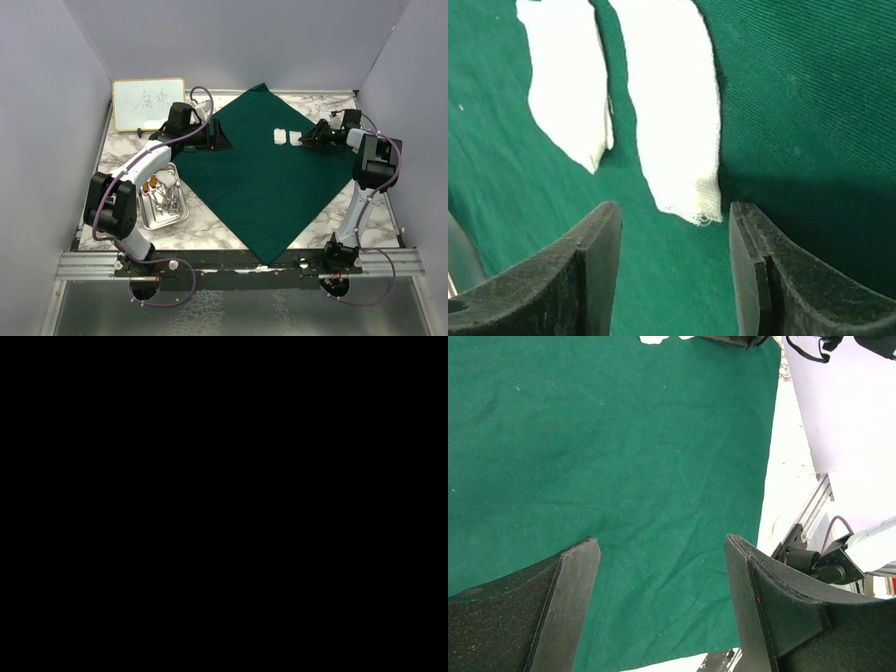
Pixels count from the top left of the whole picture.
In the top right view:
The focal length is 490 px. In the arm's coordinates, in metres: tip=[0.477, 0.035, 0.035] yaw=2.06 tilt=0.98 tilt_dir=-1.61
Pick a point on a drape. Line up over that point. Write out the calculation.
Drape: at (895, 11)
Spot straight below the gripper: (706, 197)
Error right in the image ≈ 0.054 m
Error up in the image ≈ 0.066 m
Image right, in the arm's axes = (cos(yaw), sin(yaw)) = (cos(2.06), sin(2.06)) = (-0.470, 0.883)
Image up, in the arm's axes = (-sin(yaw), cos(yaw)) = (-0.883, -0.470)
Move = error right × image right + error up × image up = 0.054 × (-0.470, 0.883) + 0.066 × (-0.883, -0.470) = (-0.084, 0.017) m
Target = tip + move = (0.477, 0.035) + (-0.084, 0.017) = (0.393, 0.052) m
Distance to move = √((-0.084)² + 0.017²) = 0.086 m
Lined up to begin with (within 0.02 m)? 0.086 ≥ 0.02, so no
